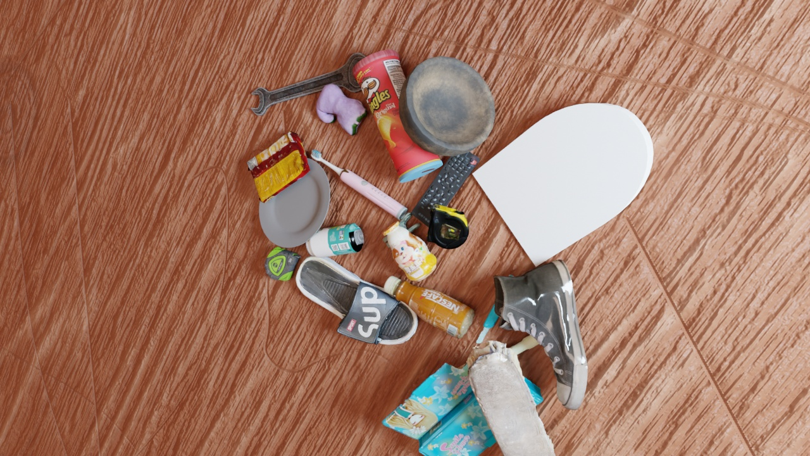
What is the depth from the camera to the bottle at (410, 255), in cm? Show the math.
Opposite edges: (390, 226), (427, 276)
Physical size across the view ≈ 11.2 cm
Apparent size = √((427 − 390)² + (276 − 226)²) = 62 px
Focal length ≈ 580 px
Distance from the camera = focal length × physical size ÷ apparent size = 580 × 11.2 ÷ 62 = 104.8 cm
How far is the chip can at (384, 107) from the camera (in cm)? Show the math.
Opposite edges: (371, 54), (423, 176)
Physical size across the view ≈ 23.1 cm
Apparent size = √((423 − 371)² + (176 − 54)²) = 133 px
Distance from the camera = focal length × physical size ÷ apparent size = 580 × 23.1 ÷ 133 = 100.7 cm
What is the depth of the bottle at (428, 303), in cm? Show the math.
Opposite edges: (385, 282), (470, 326)
Physical size across the view ≈ 17.0 cm
Apparent size = √((470 − 385)² + (326 − 282)²) = 96 px
Distance from the camera = focal length × physical size ÷ apparent size = 580 × 17.0 ÷ 96 = 102.7 cm
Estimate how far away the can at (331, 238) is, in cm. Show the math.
Opposite edges: (306, 246), (363, 236)
Physical size across the view ≈ 11.0 cm
Apparent size = √((363 − 306)² + (246 − 236)²) = 58 px
Distance from the camera = focal length × physical size ÷ apparent size = 580 × 11.0 ÷ 58 = 110.0 cm
